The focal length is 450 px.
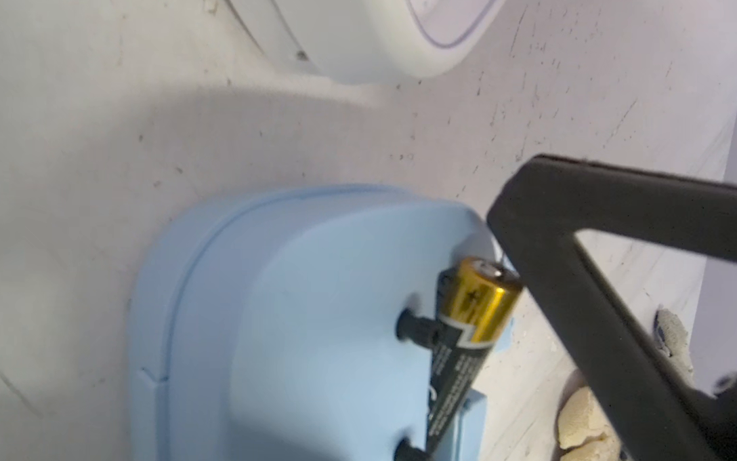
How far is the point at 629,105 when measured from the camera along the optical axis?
32.6 centimetres

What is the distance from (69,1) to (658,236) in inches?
4.40

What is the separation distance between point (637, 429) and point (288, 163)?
0.088m

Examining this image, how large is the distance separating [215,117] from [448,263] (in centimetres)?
6.1

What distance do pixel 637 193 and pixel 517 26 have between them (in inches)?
5.12

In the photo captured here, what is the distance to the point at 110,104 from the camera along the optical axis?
3.21 inches

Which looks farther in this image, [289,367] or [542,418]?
[542,418]

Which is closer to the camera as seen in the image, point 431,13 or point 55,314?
point 55,314

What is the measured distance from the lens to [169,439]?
7.5 cm

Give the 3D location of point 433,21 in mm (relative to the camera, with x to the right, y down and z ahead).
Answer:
(11, -39, 100)

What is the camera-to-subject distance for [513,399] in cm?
25.8

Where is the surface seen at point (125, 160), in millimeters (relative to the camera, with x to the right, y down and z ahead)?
(-50, -14, 85)

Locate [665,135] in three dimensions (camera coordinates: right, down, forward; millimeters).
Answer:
(202, -62, 396)

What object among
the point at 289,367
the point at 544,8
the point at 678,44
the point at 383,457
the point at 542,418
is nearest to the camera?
the point at 289,367

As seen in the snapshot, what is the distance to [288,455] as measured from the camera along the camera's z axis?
7.8 cm

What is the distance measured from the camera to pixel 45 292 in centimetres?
7.6

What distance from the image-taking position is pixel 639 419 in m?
0.094

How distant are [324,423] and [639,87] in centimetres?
32.1

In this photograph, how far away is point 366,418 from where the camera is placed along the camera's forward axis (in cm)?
9.4

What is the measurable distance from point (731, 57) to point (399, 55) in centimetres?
55.7

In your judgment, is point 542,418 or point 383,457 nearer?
point 383,457

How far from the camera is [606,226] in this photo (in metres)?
0.098

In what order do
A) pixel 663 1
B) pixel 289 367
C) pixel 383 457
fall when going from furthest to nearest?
pixel 663 1, pixel 383 457, pixel 289 367
